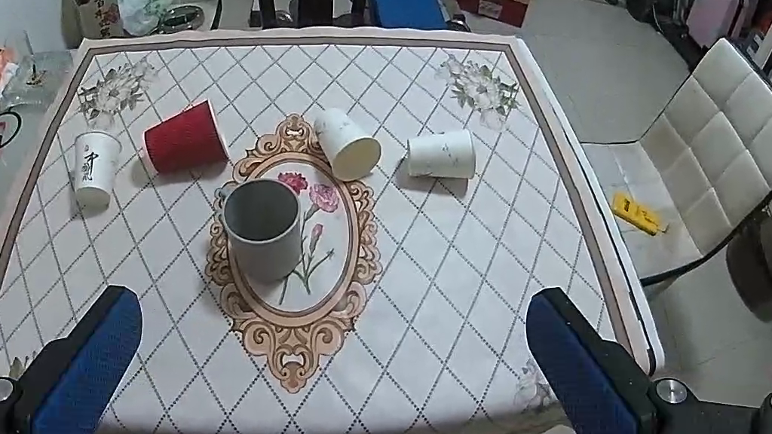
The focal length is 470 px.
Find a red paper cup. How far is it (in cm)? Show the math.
Location: (182, 139)
Edge pixels: (174, 115), (193, 170)
Size in pixels = √((193 - 174)² + (170 - 115)²) = 58 px
Physical size ≈ 8.0 cm
Depth = focal length · physical size / size in pixels = 470 · 8.0 / 58 = 64.8 cm
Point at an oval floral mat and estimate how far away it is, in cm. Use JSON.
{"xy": [336, 294], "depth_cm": 52.9}
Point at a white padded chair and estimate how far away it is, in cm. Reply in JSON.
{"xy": [721, 157], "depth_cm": 83.4}
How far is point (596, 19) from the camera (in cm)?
242.7
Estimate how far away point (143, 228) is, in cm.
57.7
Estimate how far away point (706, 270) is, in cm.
125.4
